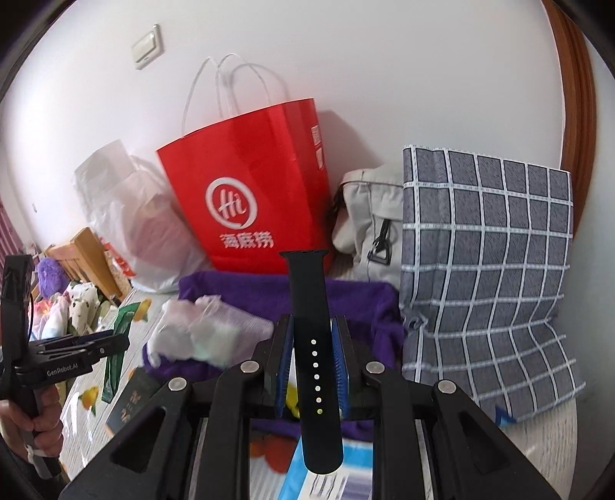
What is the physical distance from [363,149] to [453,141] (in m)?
0.15

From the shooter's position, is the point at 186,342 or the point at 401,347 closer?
the point at 401,347

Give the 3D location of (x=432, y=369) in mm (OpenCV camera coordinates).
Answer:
(130, 116, 214)

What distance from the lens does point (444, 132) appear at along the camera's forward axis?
0.29 meters

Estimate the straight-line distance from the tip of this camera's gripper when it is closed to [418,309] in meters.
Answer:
0.16

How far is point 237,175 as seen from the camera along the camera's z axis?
0.943 ft

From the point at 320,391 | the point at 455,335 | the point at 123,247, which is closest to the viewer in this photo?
the point at 320,391

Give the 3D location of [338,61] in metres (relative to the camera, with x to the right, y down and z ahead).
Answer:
(0.038, -0.300, 0.259)

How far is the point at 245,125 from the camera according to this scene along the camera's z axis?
0.24 meters

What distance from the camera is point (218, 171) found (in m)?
0.29

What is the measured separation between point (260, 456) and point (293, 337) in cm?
20.3

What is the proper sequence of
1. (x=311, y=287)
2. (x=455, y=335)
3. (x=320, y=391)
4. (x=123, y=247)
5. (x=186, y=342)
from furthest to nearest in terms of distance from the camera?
(x=123, y=247) > (x=186, y=342) > (x=455, y=335) > (x=311, y=287) > (x=320, y=391)

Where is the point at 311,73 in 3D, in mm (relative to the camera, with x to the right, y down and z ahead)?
(-2, -289, 280)

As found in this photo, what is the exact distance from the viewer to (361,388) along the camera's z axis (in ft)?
0.23

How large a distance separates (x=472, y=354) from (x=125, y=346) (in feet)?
1.28

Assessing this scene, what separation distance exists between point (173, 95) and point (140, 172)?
173 mm

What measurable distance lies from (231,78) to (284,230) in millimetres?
288

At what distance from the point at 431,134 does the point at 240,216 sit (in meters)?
0.32

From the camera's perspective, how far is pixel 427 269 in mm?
226

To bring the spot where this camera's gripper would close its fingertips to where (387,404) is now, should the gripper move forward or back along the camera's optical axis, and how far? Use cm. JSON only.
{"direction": "back", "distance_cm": 7.0}

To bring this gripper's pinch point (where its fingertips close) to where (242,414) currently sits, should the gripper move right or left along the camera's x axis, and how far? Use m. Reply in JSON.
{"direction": "left", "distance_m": 0.022}

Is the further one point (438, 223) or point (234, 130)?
point (234, 130)

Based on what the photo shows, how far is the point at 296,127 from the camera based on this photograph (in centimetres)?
25.6

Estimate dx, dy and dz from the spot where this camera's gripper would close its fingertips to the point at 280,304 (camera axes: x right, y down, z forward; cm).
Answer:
(-5.1, 2.8, 22.9)

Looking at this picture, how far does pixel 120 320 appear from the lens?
19.4 centimetres

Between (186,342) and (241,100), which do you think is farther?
(241,100)

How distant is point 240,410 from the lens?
5.8cm
